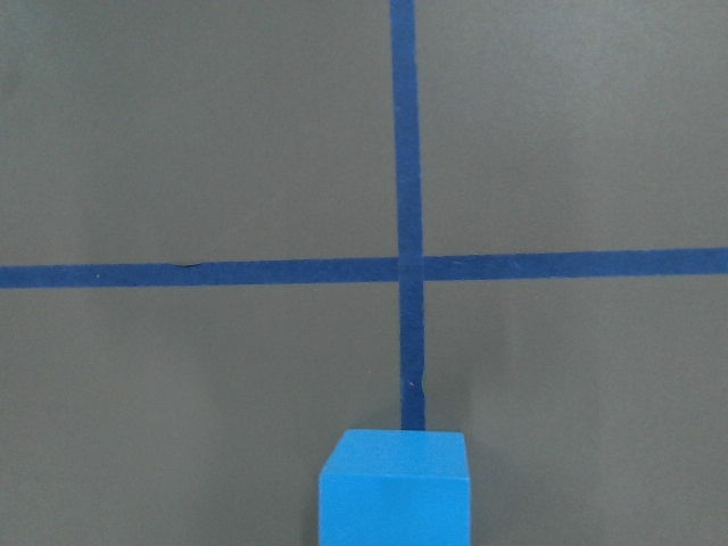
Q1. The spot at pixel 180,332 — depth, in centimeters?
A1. 22.7

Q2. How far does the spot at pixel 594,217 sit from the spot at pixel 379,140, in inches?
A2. 3.6

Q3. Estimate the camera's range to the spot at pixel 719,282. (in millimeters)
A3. 200

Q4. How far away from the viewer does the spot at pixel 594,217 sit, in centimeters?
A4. 20.5

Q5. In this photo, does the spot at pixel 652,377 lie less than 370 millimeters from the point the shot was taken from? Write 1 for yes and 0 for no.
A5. 1

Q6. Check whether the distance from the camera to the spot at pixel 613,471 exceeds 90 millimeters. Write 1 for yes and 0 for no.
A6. 1

